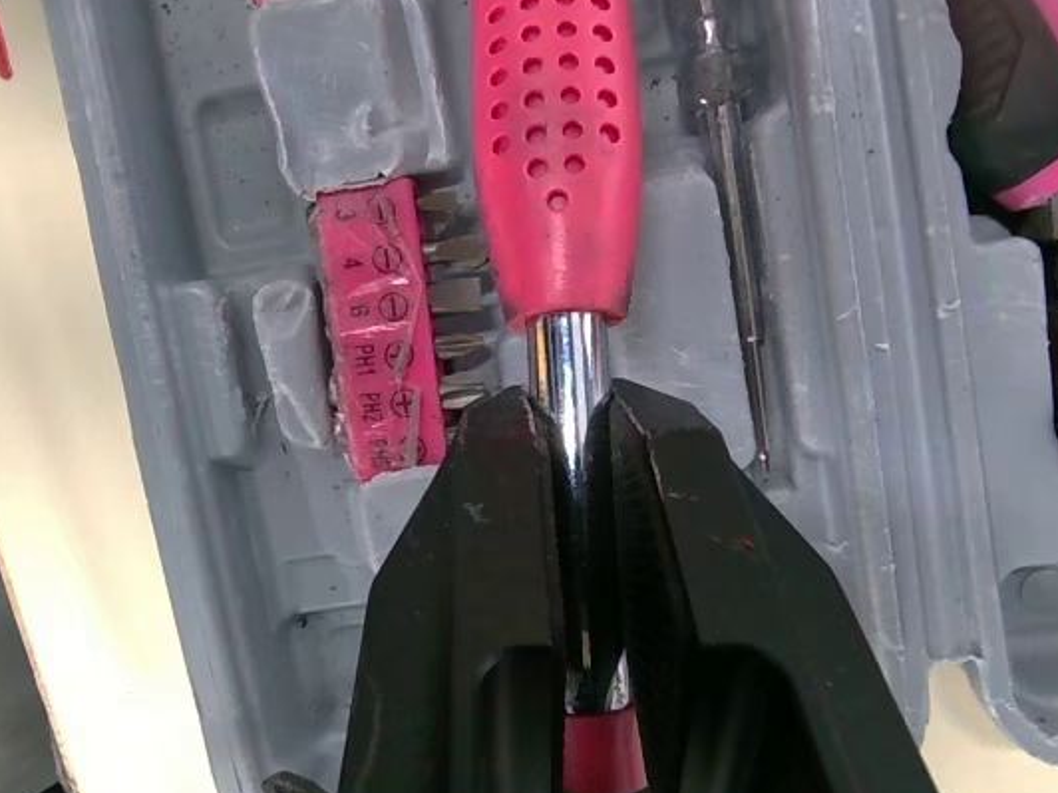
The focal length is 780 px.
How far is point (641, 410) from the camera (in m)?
0.09
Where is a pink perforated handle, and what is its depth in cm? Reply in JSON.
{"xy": [553, 54], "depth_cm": 9.9}
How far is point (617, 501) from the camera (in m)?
0.08
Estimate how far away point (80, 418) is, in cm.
14.8
